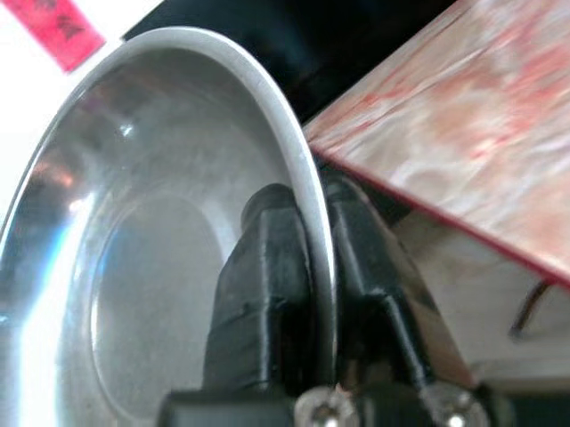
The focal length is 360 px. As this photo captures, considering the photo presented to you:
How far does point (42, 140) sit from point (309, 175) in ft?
0.530

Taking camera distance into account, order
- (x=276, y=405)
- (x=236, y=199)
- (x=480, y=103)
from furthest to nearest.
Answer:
(x=480, y=103)
(x=236, y=199)
(x=276, y=405)

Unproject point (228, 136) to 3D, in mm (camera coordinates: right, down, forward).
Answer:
(-20, -25, 125)

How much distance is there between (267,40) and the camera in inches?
31.30

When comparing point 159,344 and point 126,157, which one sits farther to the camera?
point 126,157

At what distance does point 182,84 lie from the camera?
0.129 m

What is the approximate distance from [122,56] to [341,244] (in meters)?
0.117

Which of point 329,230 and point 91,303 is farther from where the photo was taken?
point 91,303

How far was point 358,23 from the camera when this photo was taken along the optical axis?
2.553 ft

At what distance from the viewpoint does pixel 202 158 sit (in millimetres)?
136

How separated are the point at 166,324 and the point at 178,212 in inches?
1.66

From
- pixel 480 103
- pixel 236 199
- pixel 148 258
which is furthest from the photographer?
pixel 480 103

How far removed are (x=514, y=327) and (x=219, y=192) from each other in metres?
0.912

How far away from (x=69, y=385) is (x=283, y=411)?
0.153 m

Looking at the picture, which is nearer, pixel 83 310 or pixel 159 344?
pixel 159 344

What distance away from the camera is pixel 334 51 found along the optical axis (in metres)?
0.798

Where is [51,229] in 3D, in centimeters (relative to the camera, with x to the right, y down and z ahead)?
(-11.9, 1.0, 18.2)

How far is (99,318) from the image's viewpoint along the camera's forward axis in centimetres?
16.5

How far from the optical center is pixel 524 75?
37.7cm

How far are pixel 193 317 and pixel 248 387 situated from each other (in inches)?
2.54

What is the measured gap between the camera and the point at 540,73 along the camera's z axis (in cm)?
35.9

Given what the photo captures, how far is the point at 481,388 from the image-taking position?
63mm

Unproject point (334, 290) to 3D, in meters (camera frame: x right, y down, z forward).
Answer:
(0.009, 0.015, 0.068)
